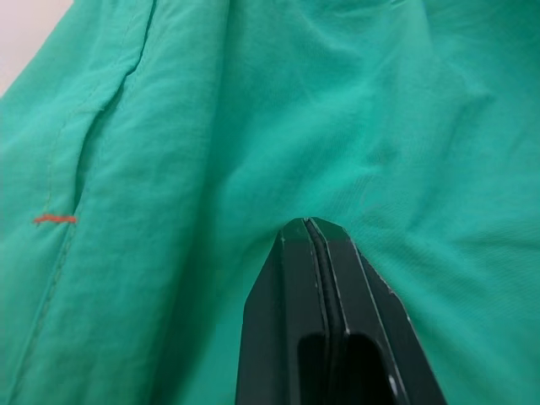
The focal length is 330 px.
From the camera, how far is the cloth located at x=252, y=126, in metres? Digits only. 0.101
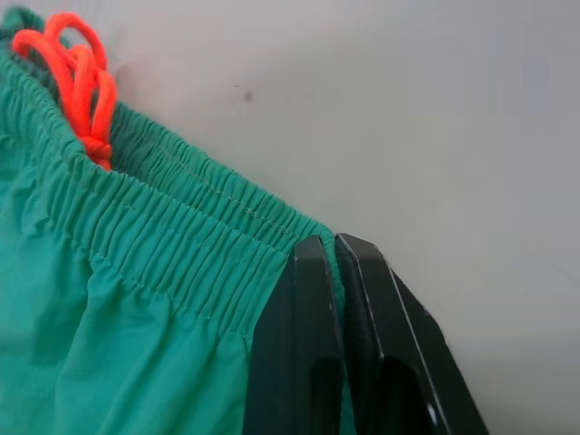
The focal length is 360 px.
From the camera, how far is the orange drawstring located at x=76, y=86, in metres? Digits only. 0.107
